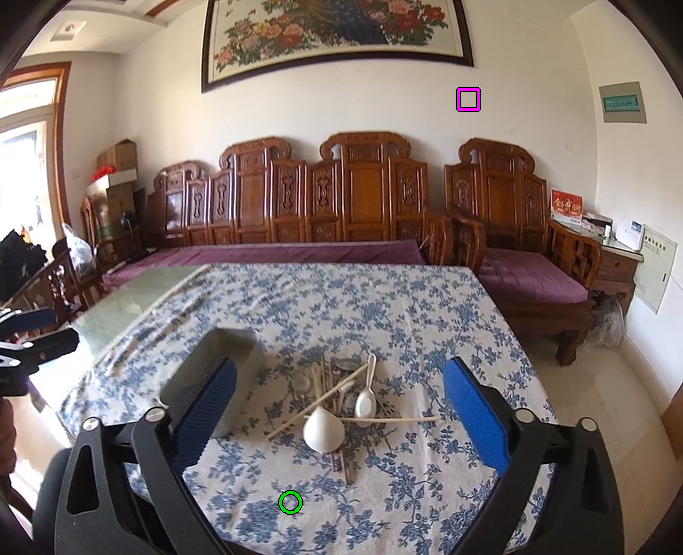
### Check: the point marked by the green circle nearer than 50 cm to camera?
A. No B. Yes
B

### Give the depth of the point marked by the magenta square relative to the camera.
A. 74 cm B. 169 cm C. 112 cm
C

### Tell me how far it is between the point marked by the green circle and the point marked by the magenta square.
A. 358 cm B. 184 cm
B

